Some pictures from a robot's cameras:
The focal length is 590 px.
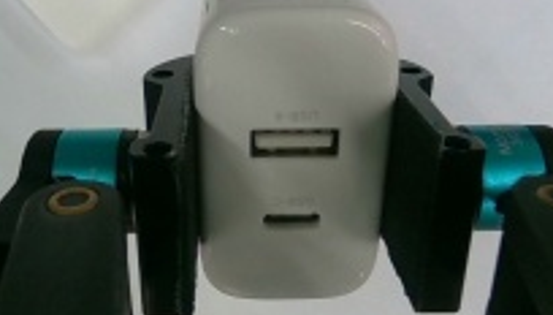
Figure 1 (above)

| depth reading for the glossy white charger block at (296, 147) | 3.9 inches |
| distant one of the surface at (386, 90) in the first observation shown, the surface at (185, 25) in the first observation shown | The surface at (185, 25) in the first observation shown |
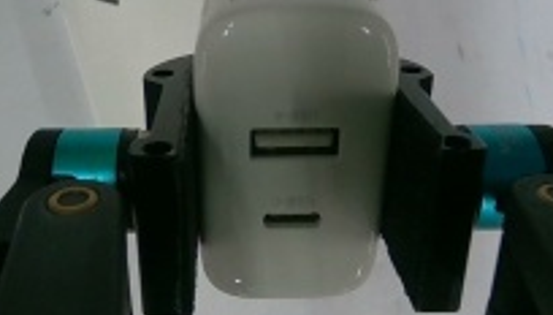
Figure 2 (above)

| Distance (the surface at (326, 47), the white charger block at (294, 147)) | 0.7 inches |
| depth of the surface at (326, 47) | 3.5 inches |
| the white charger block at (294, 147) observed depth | 3.7 inches |
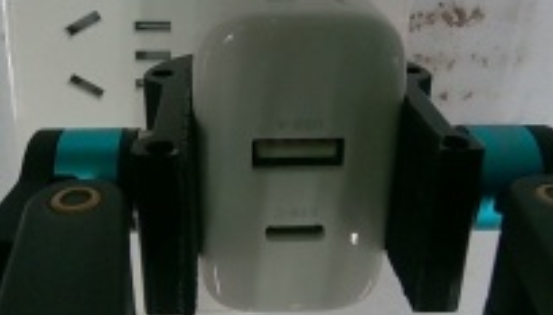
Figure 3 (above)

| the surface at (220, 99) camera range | 3.4 inches |
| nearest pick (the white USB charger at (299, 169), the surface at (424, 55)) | The white USB charger at (299, 169) |
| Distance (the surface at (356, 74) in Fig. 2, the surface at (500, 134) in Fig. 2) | 1.0 inches |
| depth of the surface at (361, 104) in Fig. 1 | 3.8 inches |
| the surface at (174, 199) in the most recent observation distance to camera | 3.2 inches |
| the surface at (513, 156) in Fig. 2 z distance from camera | 3.7 inches |
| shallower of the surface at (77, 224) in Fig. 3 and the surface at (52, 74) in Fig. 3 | The surface at (77, 224) in Fig. 3 |
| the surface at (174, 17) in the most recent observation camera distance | 4.8 inches |
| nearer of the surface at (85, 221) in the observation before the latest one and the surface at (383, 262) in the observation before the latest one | The surface at (85, 221) in the observation before the latest one |
